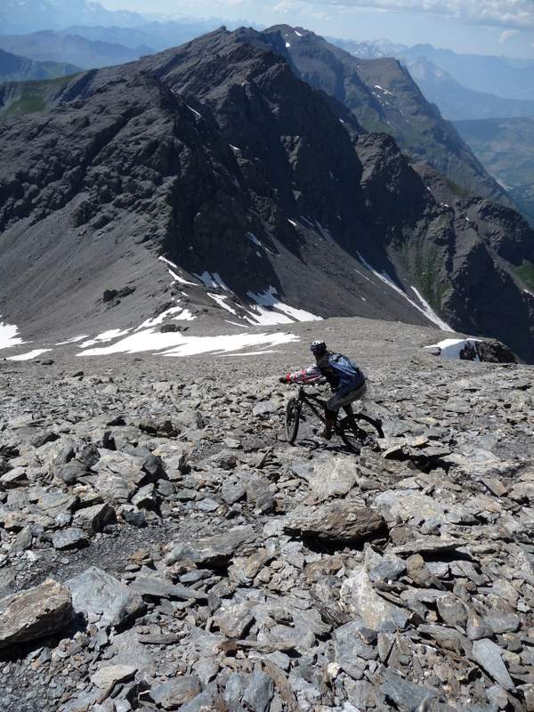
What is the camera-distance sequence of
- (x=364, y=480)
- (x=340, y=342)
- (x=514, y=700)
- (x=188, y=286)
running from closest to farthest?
(x=514, y=700)
(x=364, y=480)
(x=340, y=342)
(x=188, y=286)

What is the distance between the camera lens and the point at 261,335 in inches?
1757

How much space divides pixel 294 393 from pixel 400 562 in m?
9.57

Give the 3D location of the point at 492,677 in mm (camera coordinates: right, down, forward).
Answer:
(2394, 3414, 5844)

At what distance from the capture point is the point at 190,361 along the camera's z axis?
3328 cm

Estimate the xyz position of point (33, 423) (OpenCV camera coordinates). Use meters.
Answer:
(-6.07, 1.75, 14.31)

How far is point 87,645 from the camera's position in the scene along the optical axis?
6.40 meters

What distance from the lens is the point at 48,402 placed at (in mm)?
18000

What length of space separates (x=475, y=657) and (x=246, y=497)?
4998mm

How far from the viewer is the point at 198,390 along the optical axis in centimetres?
1925

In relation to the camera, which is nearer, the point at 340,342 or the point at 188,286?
the point at 340,342

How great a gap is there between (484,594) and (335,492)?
10.9 feet

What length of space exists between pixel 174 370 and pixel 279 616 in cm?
2197

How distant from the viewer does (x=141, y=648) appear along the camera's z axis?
633 cm

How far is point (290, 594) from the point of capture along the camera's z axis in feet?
24.2

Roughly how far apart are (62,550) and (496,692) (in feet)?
19.7

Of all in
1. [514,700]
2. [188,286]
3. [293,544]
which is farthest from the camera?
[188,286]

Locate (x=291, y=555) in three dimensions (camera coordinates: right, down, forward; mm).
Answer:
(363, 2965, 8172)

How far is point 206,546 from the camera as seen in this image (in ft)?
27.5

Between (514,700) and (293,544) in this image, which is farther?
(293,544)

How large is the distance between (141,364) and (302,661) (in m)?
29.3

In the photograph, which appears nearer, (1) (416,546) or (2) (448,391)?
(1) (416,546)

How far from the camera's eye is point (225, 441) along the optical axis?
1290 centimetres
